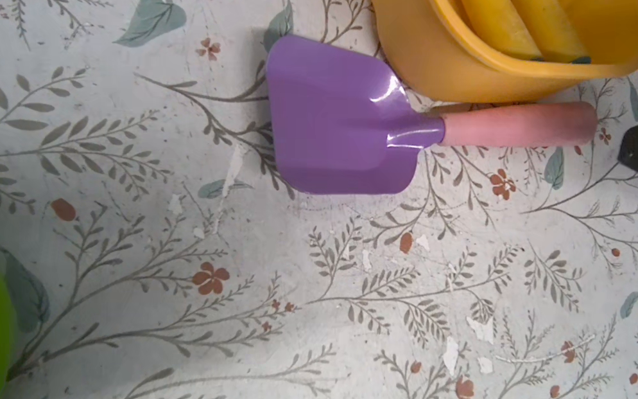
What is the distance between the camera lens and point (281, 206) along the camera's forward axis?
0.21m

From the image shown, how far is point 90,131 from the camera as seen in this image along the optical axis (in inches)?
7.34

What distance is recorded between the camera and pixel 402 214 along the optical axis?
23.0 cm

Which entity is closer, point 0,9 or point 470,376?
point 0,9

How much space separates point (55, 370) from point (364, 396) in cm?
12.9

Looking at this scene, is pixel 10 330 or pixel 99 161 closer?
pixel 10 330

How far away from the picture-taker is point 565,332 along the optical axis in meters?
0.25

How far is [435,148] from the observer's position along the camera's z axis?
0.25 m

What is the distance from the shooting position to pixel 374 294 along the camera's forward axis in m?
0.22

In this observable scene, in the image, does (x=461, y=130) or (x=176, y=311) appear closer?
(x=176, y=311)

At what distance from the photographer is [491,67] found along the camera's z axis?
190 millimetres

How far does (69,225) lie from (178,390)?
7.6 cm

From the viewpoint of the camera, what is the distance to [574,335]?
25.5cm

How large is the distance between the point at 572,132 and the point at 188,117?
21.3 cm

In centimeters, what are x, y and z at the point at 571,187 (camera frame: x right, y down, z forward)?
(17.0, -0.7, 28.0)

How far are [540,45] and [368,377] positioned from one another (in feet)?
0.66

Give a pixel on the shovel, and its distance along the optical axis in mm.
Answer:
[339,116], 222 mm

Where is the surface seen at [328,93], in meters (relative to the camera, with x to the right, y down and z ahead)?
(0.006, -0.050, 0.221)
